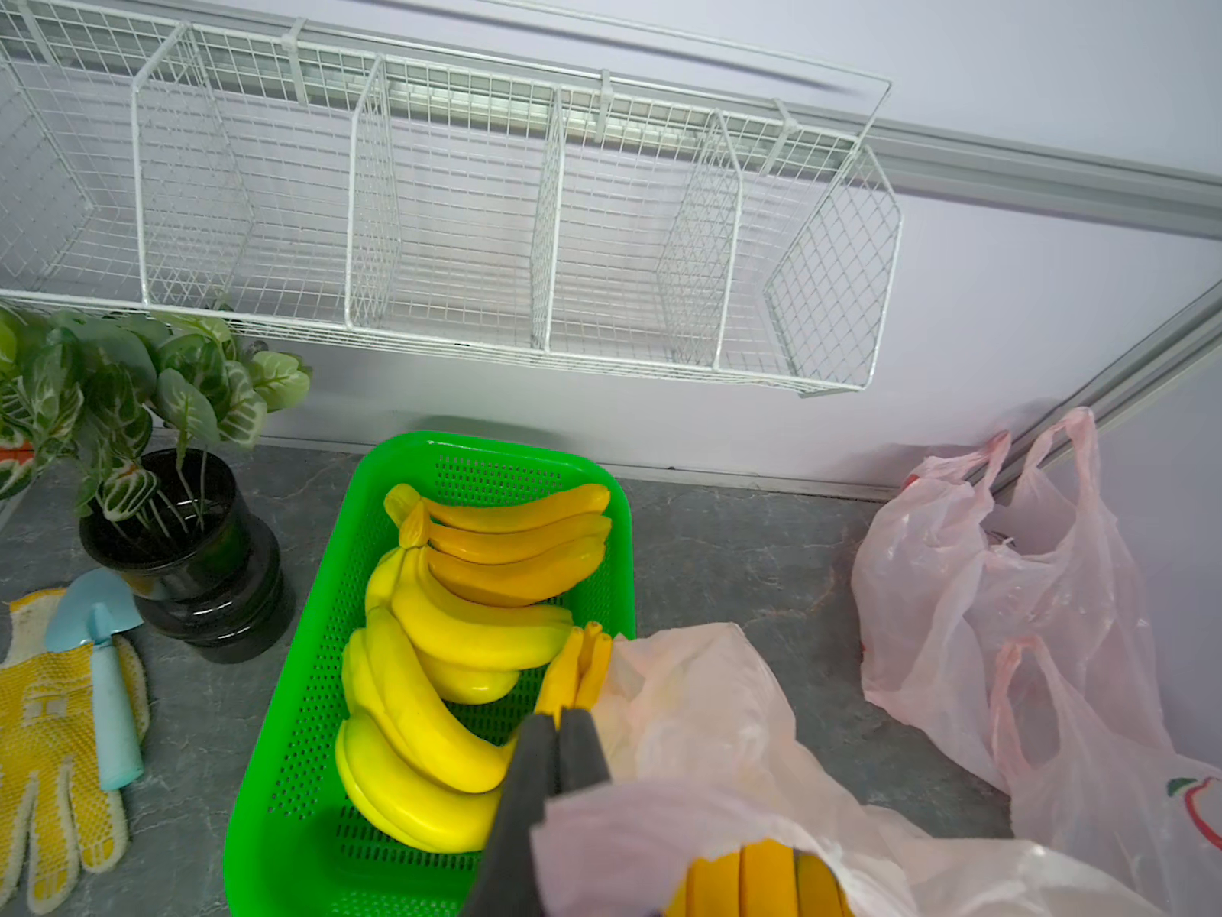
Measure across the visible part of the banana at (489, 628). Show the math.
Real size ≈ 14.2 cm
Edges: (395, 586), (553, 657)
Size in the image = √((553 - 395)² + (657 - 586)²) = 173 px
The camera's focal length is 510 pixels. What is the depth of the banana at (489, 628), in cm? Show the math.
Distance from the camera = focal length · real size / size in the image = 510 · 14.2 / 173 = 41.9 cm
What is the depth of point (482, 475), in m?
0.54
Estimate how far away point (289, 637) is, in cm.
48.5
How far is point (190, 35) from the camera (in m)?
0.32
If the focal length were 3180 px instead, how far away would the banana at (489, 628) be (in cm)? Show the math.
Distance from the camera = focal length · real size / size in the image = 3180 · 14.2 / 173 = 261.0 cm
